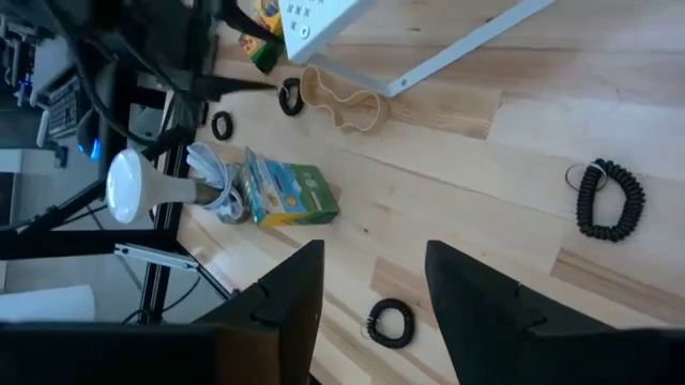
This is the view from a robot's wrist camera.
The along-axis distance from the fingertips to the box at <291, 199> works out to 0.252 meters.
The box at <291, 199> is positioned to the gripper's left.
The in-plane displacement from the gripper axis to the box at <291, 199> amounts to 0.065 meters to the left and 0.081 meters down.
